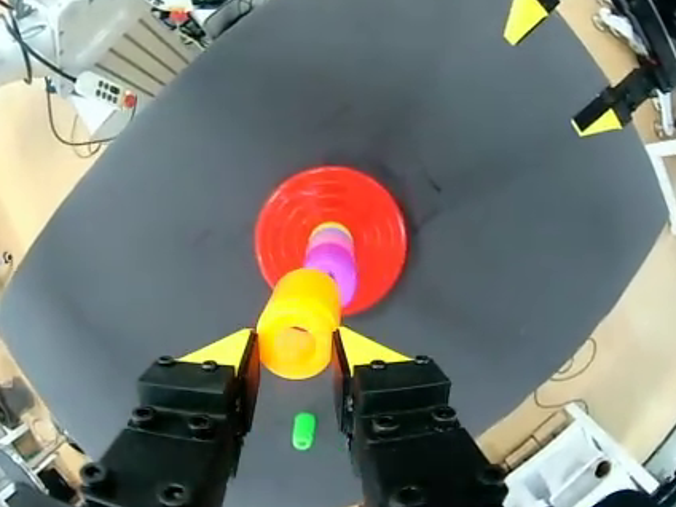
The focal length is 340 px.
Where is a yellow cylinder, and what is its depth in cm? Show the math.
Location: (298, 321)
Opposite edges: (262, 314), (332, 332)
Apparent size = √((332 - 262)² + (332 - 314)²) = 72 px
Actual size ≈ 2.5 cm
Depth = focal length · actual size / apparent size = 340 · 2.5 / 72 = 11.8 cm
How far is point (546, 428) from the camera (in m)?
1.01
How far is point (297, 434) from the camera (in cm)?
36.1
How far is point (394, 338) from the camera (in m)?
0.38
